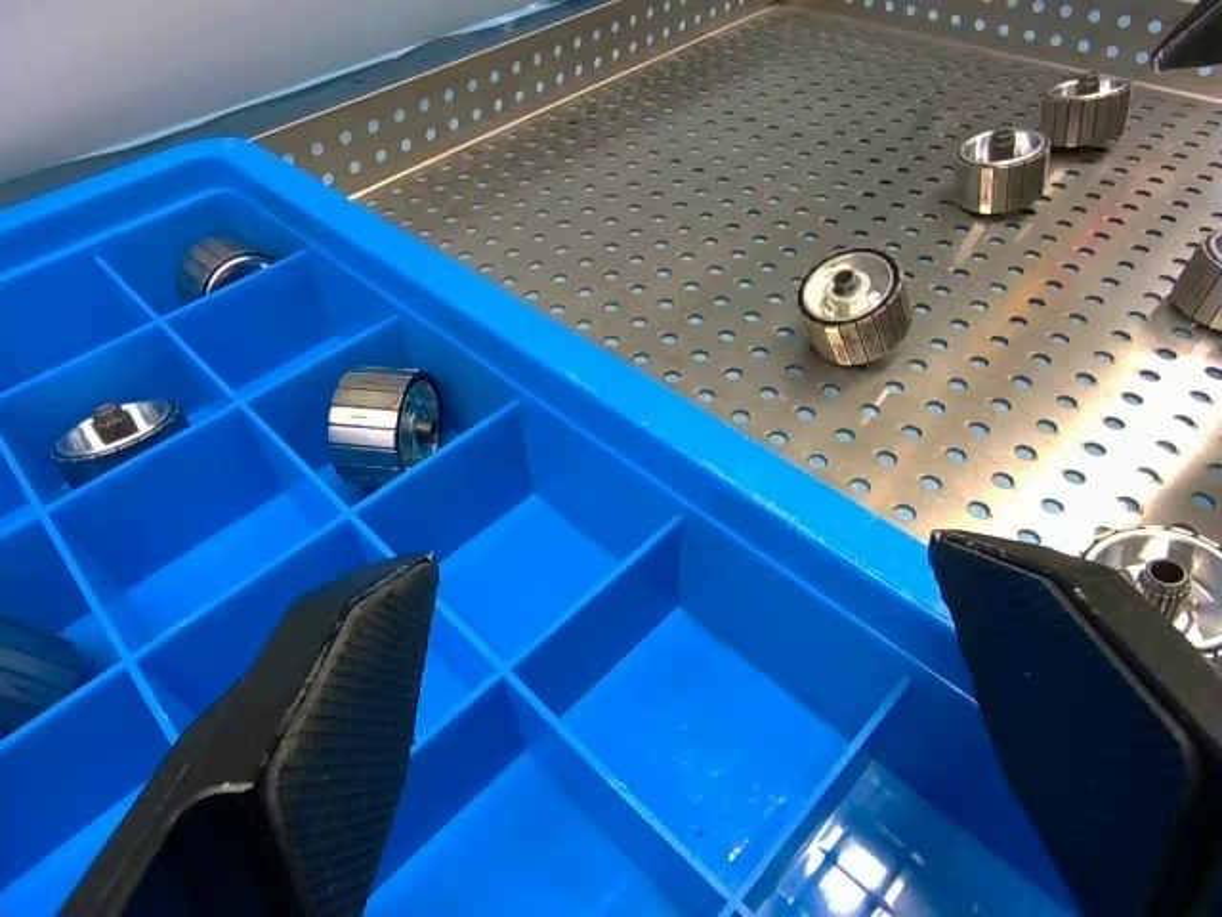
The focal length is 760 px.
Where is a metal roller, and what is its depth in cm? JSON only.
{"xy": [854, 304], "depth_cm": 28.6}
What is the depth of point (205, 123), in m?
0.436
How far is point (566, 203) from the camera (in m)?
0.382
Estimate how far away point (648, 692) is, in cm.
18.1
